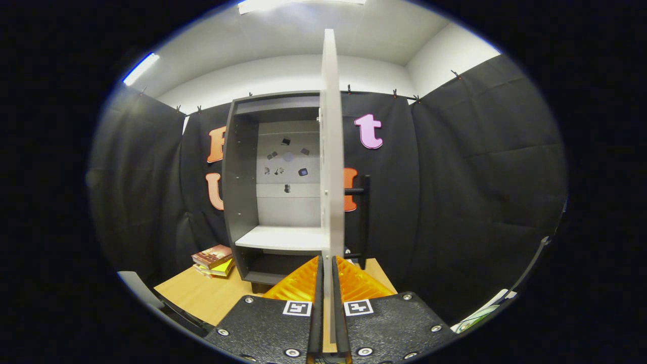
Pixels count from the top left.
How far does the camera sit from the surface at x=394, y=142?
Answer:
The surface at x=394, y=142 sits about 945 mm away.
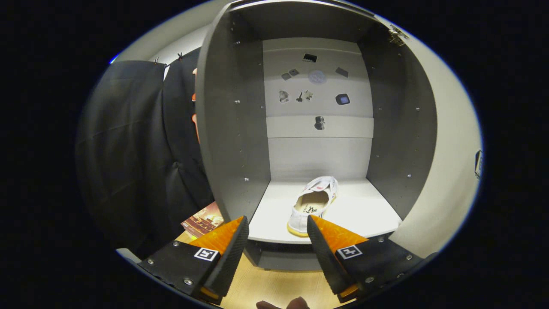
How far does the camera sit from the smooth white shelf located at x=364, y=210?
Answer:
The smooth white shelf located at x=364, y=210 sits about 308 mm away.
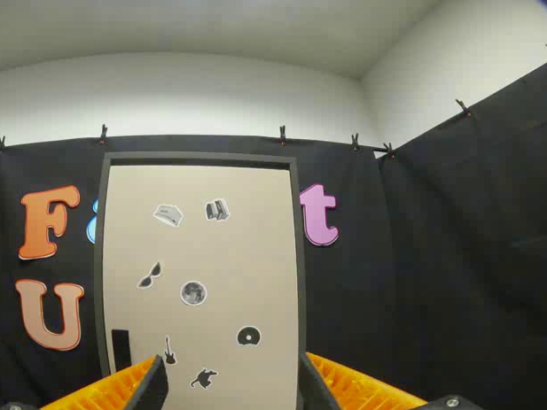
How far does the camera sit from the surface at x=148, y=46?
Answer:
The surface at x=148, y=46 sits about 1747 mm away.
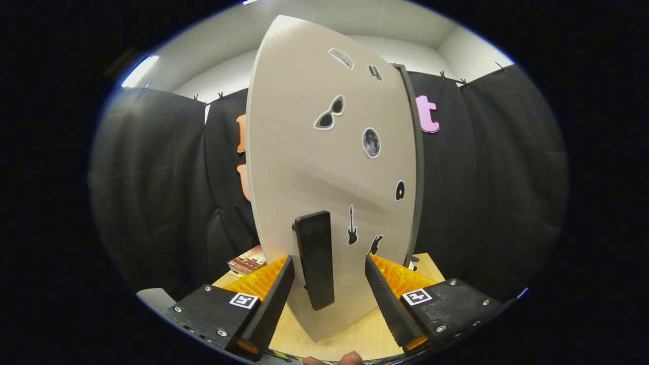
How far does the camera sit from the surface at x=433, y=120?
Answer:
The surface at x=433, y=120 sits about 757 mm away.
